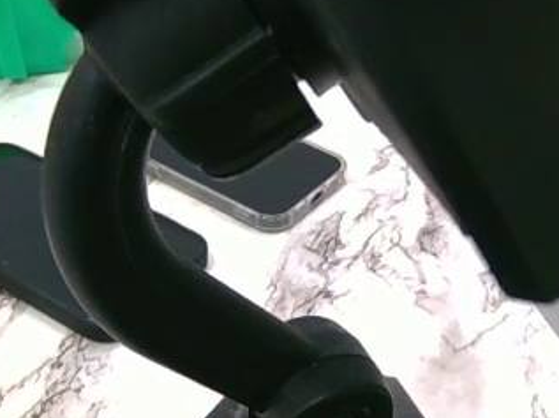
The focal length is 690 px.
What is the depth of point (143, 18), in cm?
6.5
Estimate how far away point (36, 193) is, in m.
0.348
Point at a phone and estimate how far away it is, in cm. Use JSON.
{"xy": [270, 196], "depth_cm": 36.8}
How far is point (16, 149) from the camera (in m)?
0.371
